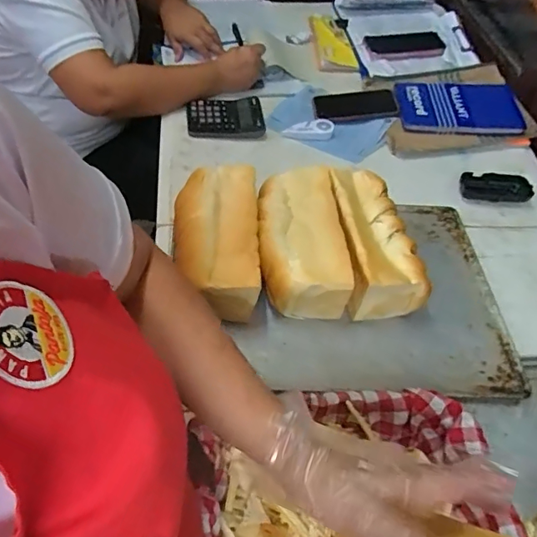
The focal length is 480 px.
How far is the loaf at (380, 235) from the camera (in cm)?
69.5
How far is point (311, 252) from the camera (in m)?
0.64
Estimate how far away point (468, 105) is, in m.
0.90
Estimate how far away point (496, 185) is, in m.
0.80
